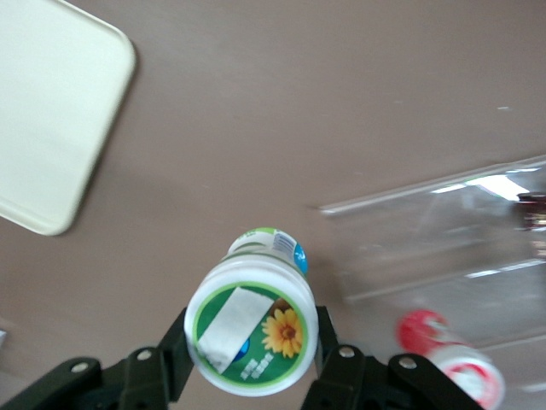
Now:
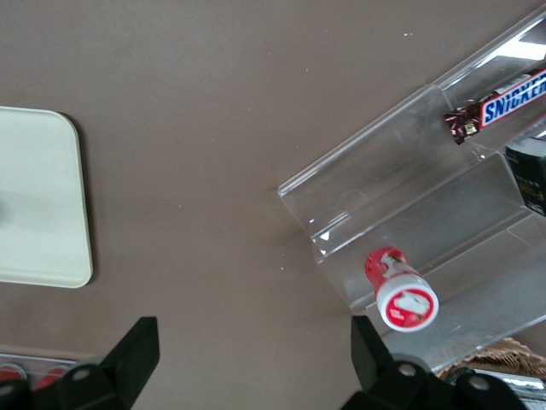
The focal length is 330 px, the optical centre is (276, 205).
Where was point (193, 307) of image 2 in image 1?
[166, 308]
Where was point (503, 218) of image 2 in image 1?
[538, 328]
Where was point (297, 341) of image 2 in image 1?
hidden
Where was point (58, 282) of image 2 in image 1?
[20, 219]
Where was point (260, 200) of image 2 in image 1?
[298, 213]
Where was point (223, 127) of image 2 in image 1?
[292, 121]
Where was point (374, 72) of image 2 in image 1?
[464, 128]
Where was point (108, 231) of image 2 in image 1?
[111, 183]
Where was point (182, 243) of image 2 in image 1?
[189, 229]
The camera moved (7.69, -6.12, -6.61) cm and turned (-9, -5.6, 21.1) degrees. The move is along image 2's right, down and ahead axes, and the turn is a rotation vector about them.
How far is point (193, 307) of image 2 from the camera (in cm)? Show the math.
Match in image 1: (166, 308)
Lens distortion: small
Without the rotation = (166, 308) rotated by (9, 5.6, -21.1) degrees = (236, 277)
Shift in x = 236 - 193 = 43 px
Pixels from centre = 236 - 276 = -40 px
Depth = (focal length · move right - pixels from centre · move ahead) / shift = (330 · 7.69 - (-40) · (-6.61)) / 43 = (2537.7 - 264.4) / 43 = 2273.3 / 43 = 52.9 cm
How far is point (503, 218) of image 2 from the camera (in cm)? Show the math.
Match in image 1: (538, 328)
Lens distortion: small
Without the rotation = (538, 328) rotated by (9, 5.6, -21.1) degrees = (608, 168)
Shift in x = 608 - 503 = 105 px
Pixels from centre = 608 - 276 = 332 px
Depth = (focal length · move right - pixels from centre · move ahead) / shift = (330 · 7.69 - 332 · (-6.61)) / 105 = (2537.7 - (-2194.52)) / 105 = 4732.22 / 105 = 45.1 cm
